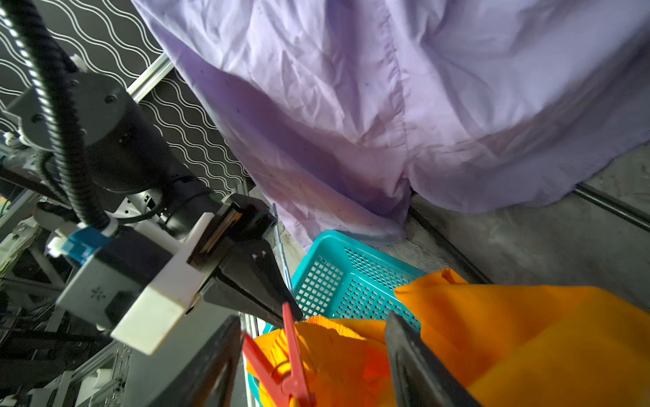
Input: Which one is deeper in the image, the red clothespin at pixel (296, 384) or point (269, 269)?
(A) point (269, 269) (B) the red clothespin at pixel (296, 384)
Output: A
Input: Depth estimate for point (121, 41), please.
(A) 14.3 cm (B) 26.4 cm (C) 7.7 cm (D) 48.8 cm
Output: D
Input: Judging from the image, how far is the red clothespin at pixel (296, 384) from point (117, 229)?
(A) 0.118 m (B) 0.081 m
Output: A
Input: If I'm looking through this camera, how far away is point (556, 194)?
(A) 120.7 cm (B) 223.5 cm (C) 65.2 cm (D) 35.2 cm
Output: D
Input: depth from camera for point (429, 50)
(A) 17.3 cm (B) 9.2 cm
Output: A
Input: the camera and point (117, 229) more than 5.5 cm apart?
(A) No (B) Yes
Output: B
